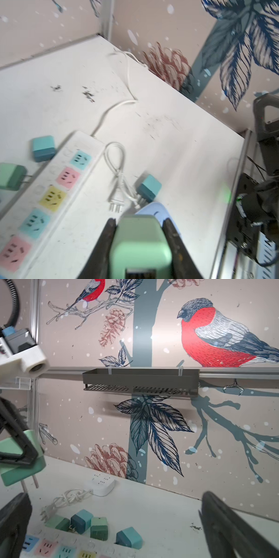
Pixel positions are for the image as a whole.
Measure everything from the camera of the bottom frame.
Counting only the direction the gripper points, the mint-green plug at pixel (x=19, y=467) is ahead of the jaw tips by 3 inches.
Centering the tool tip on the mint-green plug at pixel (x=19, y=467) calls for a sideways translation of 4 inches left.
